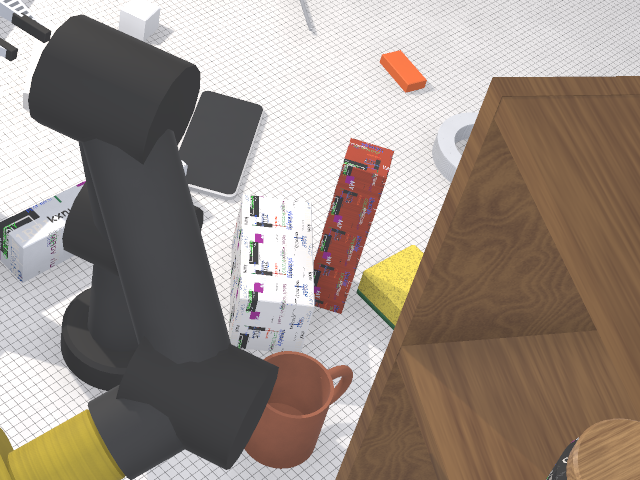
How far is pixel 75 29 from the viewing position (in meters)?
0.803

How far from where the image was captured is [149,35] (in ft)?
4.679

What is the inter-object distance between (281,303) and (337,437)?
0.132 meters

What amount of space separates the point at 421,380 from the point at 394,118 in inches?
24.61

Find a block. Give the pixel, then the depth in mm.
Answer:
(403, 71), 1458 mm

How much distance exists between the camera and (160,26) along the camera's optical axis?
1446 mm

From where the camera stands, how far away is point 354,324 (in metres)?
1.193

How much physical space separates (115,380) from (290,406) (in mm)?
160

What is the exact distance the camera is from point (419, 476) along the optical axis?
101.2 cm

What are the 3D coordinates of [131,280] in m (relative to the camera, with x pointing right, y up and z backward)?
(-0.127, -0.027, -0.820)

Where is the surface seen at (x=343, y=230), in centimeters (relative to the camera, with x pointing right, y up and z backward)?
(2.2, 0.9, -111.7)

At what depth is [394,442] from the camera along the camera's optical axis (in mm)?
958

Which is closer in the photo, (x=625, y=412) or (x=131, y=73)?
(x=131, y=73)

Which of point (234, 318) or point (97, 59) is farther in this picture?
point (234, 318)

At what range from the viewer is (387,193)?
1329 mm

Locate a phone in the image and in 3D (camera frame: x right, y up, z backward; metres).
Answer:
(219,143), at (-0.109, 0.105, -1.317)

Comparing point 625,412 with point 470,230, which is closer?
point 470,230

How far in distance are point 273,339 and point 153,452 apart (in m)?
0.321

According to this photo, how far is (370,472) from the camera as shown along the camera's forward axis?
3.234 feet
